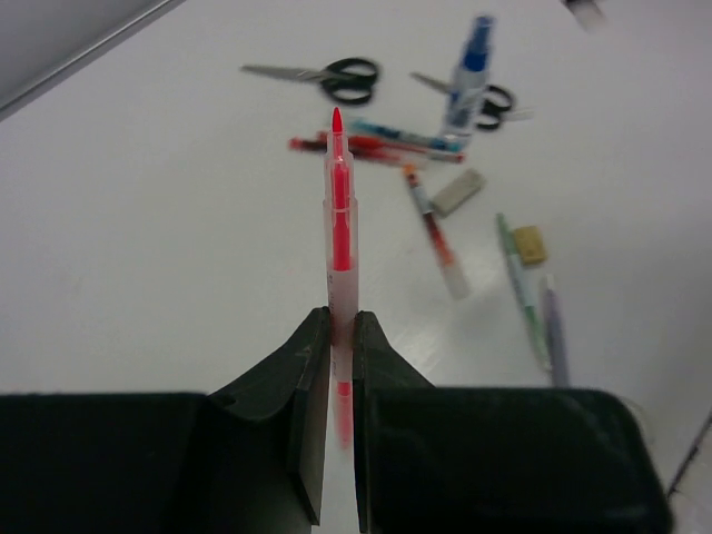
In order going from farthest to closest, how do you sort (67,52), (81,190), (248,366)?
(67,52) → (81,190) → (248,366)

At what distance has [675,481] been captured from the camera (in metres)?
0.31

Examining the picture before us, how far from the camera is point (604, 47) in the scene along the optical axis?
48.3 cm

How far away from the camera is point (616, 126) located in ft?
1.44

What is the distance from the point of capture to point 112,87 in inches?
18.93

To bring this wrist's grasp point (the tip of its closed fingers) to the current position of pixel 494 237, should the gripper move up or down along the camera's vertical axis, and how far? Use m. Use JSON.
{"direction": "up", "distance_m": 0.048}

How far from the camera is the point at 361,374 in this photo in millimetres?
90

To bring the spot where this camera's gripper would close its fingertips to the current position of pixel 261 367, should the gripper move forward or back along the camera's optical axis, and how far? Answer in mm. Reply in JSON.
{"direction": "back", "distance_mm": 55}

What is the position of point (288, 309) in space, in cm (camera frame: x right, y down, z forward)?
(-6.0, 3.2, 37.1)

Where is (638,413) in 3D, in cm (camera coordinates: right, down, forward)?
(21.3, 10.8, 32.8)

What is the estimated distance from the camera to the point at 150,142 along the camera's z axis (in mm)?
448

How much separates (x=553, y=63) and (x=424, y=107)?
0.517ft

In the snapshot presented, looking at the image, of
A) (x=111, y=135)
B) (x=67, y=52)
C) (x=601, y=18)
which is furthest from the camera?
(x=67, y=52)

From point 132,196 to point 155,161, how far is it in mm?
43

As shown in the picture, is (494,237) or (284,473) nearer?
(284,473)

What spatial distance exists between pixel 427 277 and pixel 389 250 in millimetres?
41

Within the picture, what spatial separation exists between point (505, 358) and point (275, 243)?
222 millimetres

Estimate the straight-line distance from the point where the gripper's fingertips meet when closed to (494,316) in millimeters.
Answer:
245

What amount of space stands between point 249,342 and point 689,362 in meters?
0.35

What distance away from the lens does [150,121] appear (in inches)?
18.09

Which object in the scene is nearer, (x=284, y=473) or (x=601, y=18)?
(x=284, y=473)

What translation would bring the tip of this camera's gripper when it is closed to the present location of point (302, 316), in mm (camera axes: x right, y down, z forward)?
(-42, 21, 219)

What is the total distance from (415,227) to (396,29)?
0.868 ft

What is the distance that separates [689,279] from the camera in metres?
0.37

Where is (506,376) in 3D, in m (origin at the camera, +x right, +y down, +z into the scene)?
(0.117, 0.082, 0.343)

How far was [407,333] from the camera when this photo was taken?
360 millimetres
